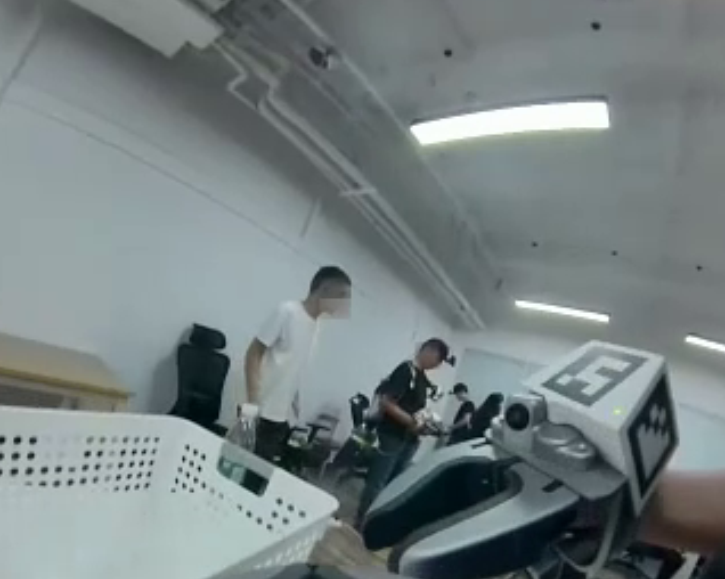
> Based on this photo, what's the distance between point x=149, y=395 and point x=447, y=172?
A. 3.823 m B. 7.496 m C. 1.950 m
A. 3.823 m
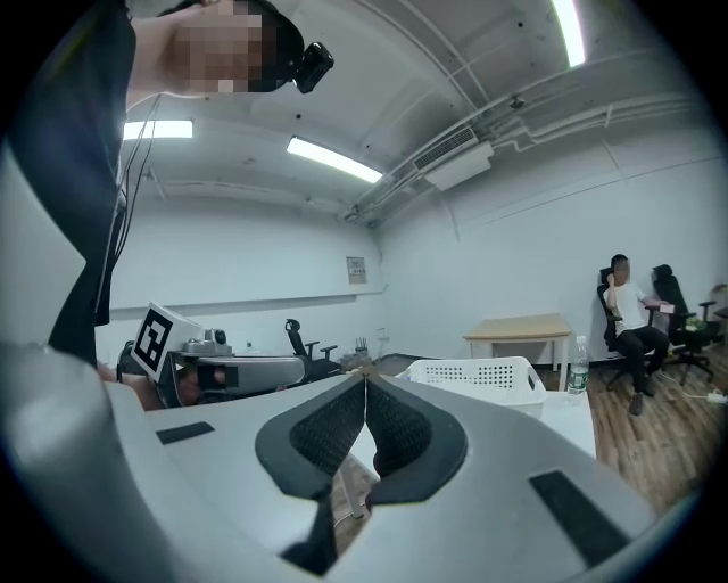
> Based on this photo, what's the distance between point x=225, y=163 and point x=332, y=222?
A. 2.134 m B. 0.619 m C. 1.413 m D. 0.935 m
A. 2.134 m
